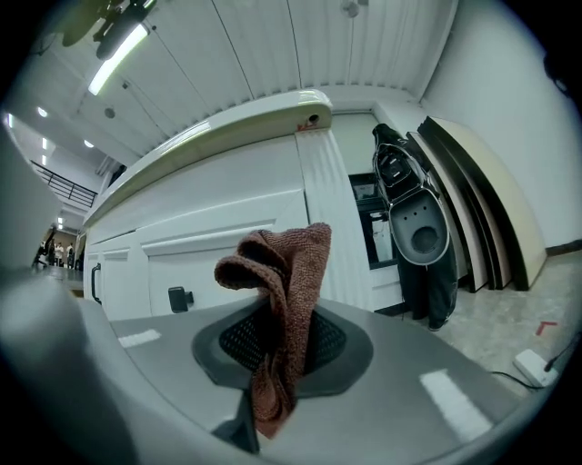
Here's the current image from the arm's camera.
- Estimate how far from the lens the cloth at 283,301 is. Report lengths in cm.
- about 8.7 cm
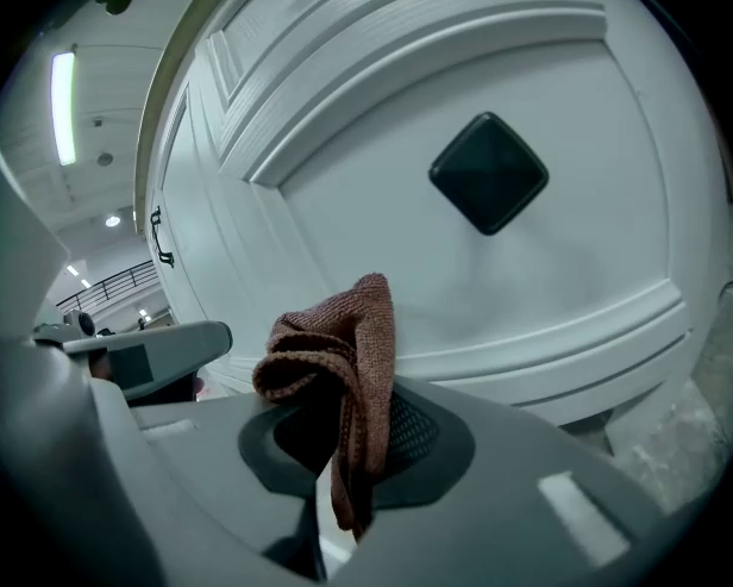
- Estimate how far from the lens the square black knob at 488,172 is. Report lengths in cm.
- about 4.2 cm
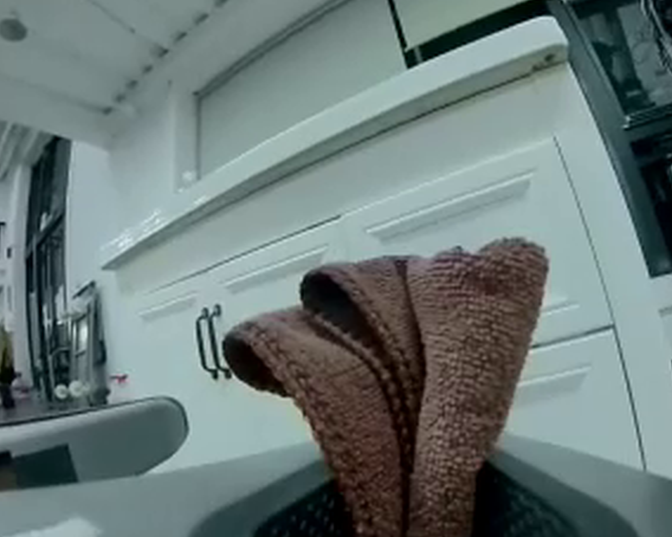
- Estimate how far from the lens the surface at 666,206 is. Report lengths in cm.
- about 105.4 cm
